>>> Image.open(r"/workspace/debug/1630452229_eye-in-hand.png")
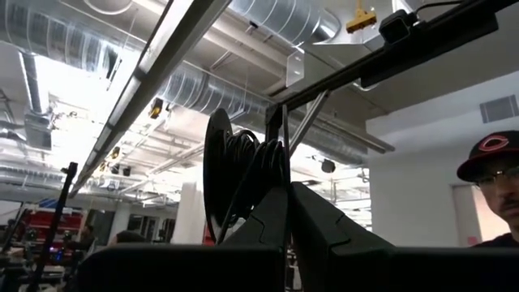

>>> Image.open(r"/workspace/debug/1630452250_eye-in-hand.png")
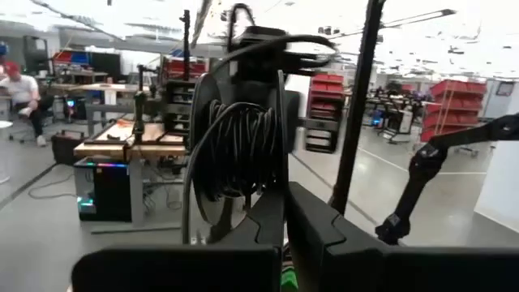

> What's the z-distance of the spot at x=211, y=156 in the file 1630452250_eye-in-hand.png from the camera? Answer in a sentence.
Seen from the camera, the spot at x=211, y=156 in the file 1630452250_eye-in-hand.png lies at a depth of 12 cm.
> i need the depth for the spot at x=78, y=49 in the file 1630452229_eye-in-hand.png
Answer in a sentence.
The estimated depth of the spot at x=78, y=49 in the file 1630452229_eye-in-hand.png from the camera is 212 cm.
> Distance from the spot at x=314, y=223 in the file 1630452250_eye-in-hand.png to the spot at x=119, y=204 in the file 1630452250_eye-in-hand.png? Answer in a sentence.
The distance of the spot at x=119, y=204 in the file 1630452250_eye-in-hand.png from the spot at x=314, y=223 in the file 1630452250_eye-in-hand.png is about 252 cm.
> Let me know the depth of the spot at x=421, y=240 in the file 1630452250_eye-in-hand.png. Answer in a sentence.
From where the picture was taken, the spot at x=421, y=240 in the file 1630452250_eye-in-hand.png is about 248 cm away.
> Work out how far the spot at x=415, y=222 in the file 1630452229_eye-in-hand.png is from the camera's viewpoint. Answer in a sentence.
The camera sees the spot at x=415, y=222 in the file 1630452229_eye-in-hand.png at a depth of 323 cm.
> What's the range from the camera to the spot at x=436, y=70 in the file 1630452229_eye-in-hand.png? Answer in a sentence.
In camera coordinates, the spot at x=436, y=70 in the file 1630452229_eye-in-hand.png has a depth of 283 cm.
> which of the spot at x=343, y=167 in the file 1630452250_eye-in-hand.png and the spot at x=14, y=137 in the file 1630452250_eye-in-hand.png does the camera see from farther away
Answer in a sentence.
When the spot at x=343, y=167 in the file 1630452250_eye-in-hand.png and the spot at x=14, y=137 in the file 1630452250_eye-in-hand.png are compared by camera distance, the farther is the spot at x=14, y=137 in the file 1630452250_eye-in-hand.png.
